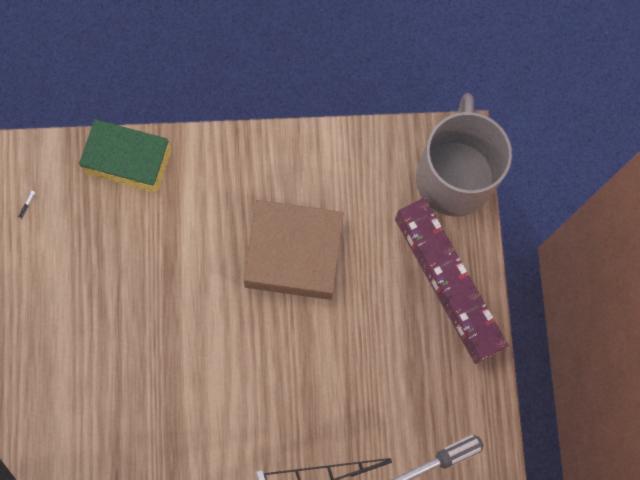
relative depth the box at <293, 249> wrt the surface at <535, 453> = -78.0 cm
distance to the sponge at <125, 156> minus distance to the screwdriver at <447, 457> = 15.7 cm
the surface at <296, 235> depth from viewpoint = 106.7 cm
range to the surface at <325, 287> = 105.4 cm
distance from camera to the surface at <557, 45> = 204.9 cm
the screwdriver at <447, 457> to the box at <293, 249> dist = 28.2 cm
